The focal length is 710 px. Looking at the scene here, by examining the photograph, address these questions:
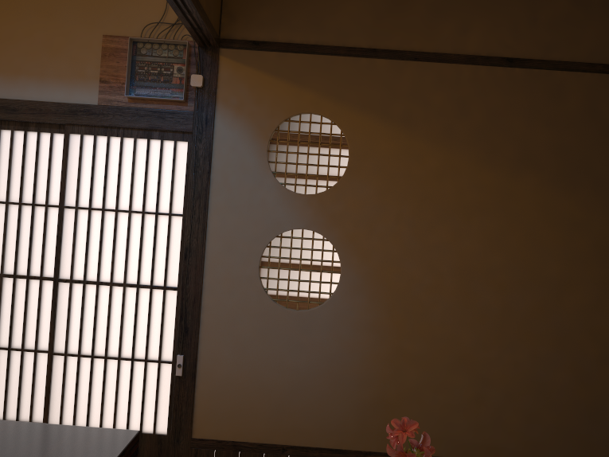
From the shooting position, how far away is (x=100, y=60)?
3.61 metres

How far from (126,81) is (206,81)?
0.40m

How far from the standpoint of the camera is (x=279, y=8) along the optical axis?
359 cm

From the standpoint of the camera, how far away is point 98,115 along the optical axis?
361 cm

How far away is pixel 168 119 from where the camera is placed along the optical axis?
361 cm

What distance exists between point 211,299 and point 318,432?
868 millimetres

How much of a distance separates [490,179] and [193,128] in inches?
60.6

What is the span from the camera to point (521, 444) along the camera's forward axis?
3.61m

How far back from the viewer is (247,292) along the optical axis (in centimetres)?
362

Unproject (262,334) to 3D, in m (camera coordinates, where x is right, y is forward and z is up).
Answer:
(-0.22, 3.62, -0.54)

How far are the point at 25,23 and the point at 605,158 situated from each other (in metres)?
3.06

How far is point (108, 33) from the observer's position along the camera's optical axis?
3.61 metres

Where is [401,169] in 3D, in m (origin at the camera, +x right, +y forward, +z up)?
(0.50, 3.60, 0.30)

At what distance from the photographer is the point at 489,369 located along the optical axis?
11.8 ft

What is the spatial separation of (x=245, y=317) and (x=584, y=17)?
2311mm

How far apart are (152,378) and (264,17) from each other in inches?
118

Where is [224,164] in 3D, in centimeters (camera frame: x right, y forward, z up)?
(-41, 361, 33)

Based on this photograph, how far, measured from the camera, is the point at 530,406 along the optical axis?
142 inches
